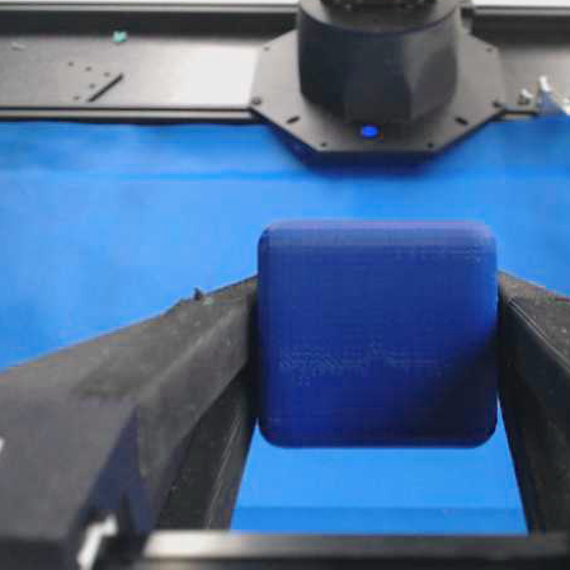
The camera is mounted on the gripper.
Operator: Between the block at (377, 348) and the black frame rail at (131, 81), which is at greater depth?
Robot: the black frame rail
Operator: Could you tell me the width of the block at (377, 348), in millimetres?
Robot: 42 mm
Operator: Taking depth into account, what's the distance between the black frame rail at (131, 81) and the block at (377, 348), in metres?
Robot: 0.617 m
